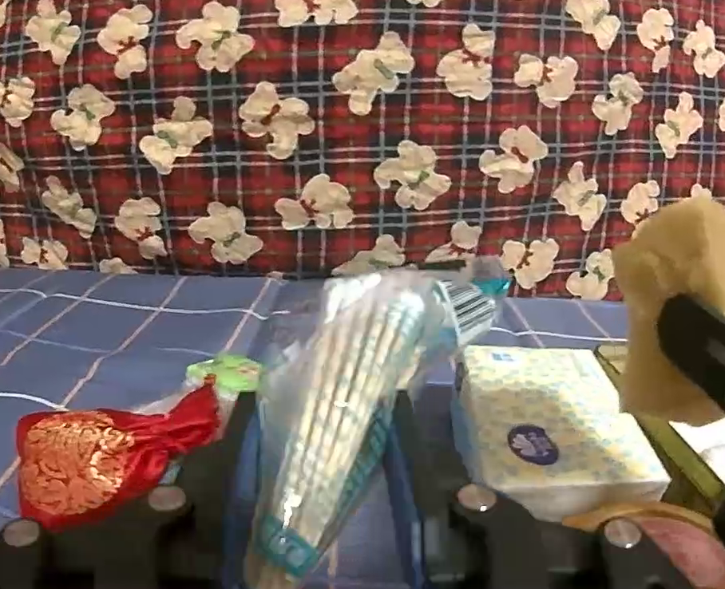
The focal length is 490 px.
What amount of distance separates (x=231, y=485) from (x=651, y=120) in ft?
1.944

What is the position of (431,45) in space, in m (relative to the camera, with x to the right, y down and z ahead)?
(0.070, -0.239, 0.425)

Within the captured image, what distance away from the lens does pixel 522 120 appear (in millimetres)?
465

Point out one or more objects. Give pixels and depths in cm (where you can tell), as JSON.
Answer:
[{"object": "sponge", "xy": [699, 259], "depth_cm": 11.3}, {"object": "small green packet", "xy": [224, 370]}, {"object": "red bear-print quilt", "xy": [322, 16], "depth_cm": 40.5}, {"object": "red embroidered pouch", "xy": [90, 464], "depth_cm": 18.2}]

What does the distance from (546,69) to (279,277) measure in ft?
1.195

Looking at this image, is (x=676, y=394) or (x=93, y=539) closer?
(x=93, y=539)

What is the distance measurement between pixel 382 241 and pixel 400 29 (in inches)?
8.59

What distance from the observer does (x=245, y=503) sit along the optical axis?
0.089 m

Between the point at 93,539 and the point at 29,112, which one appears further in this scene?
the point at 29,112

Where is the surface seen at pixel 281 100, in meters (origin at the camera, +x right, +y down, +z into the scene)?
(-0.076, -0.186, 0.437)

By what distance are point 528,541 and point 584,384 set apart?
0.207 m

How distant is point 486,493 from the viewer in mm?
82

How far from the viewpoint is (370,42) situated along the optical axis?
0.419m

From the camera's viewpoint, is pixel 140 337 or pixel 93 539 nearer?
pixel 93 539

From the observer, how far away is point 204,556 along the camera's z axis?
67mm

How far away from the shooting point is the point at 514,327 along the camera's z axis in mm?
458

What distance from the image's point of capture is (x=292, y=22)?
0.405 metres

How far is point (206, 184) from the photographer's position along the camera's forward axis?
1.531 feet
